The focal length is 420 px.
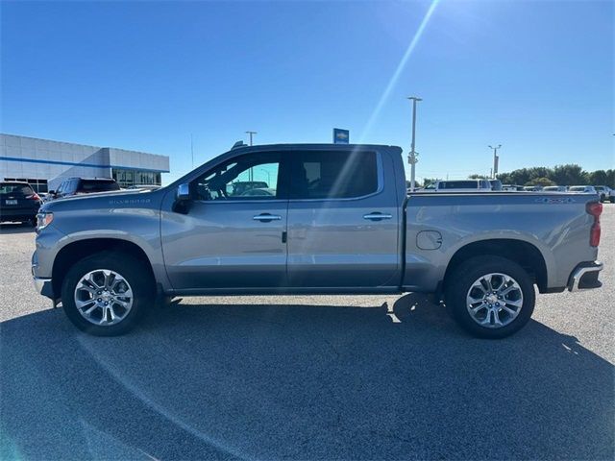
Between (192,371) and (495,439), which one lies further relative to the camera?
(192,371)

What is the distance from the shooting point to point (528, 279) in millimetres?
4297

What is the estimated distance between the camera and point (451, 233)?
170 inches

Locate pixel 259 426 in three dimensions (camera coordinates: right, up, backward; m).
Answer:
(-0.32, -1.32, -2.81)

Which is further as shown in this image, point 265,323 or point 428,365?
point 265,323

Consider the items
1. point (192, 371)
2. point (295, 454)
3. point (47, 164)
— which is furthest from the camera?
point (47, 164)

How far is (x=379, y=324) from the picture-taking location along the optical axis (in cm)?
483

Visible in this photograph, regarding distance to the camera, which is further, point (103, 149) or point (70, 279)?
point (103, 149)

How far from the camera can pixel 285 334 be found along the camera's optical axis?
4.48 metres

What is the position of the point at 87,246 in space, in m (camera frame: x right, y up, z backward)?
(-2.39, -0.17, -4.55)

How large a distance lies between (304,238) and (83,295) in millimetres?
2410

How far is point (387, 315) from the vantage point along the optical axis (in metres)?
5.16

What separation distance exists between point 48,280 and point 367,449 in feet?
12.1

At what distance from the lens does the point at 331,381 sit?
3.43 metres

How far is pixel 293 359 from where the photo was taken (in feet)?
12.6

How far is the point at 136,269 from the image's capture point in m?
4.41

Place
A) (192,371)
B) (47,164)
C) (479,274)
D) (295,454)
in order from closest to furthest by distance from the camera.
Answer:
(295,454), (192,371), (479,274), (47,164)

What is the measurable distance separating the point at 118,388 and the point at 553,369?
12.0 ft

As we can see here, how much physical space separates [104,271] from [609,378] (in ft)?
15.7

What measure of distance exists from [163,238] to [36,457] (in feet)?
7.34

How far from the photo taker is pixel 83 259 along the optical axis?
4.42 m

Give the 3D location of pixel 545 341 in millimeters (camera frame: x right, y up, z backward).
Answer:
(2447, -1142, -4301)

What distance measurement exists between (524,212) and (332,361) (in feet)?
8.05
